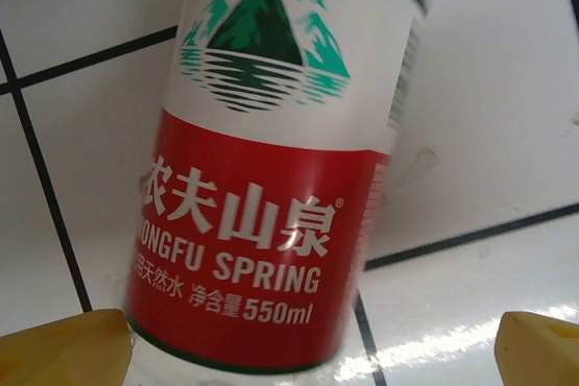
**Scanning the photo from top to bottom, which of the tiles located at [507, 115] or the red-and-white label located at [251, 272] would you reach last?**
the red-and-white label

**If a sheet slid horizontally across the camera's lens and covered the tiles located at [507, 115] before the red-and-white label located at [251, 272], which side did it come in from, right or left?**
right

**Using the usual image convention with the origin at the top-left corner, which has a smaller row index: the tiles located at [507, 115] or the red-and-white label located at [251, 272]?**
the tiles

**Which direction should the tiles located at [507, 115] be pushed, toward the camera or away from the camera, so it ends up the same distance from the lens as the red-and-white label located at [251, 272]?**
toward the camera

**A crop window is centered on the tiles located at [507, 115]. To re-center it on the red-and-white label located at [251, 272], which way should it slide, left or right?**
left

